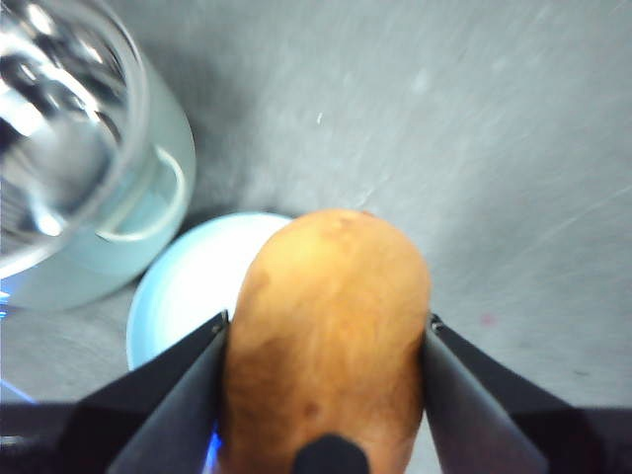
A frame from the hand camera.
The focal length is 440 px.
depth to the spot at <59, 103>: 40.8 centimeters
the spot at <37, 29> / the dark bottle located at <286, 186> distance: can't see any dark bottle
orange-brown potato position in the image: <331, 327>
the spot at <87, 261> distance from viewpoint: 32.4 centimeters
